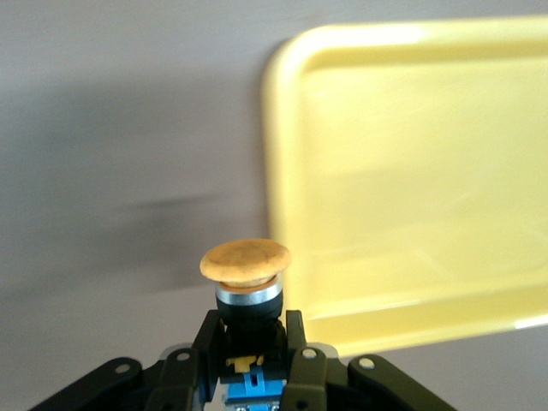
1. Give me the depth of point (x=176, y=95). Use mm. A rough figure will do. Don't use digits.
two hundred twenty-four millimetres
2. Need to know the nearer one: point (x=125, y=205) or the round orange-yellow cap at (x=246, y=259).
the round orange-yellow cap at (x=246, y=259)
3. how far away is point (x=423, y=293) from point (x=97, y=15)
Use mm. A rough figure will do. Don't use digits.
three hundred forty-three millimetres
